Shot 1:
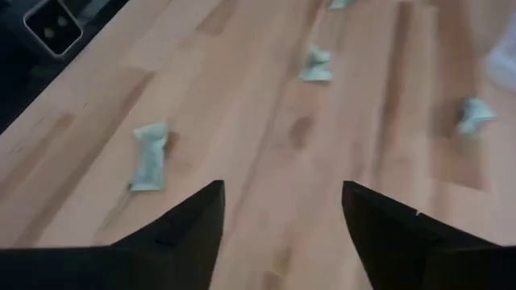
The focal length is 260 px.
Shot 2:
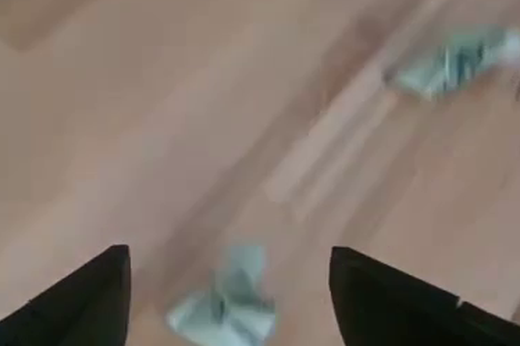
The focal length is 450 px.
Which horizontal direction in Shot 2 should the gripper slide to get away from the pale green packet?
left
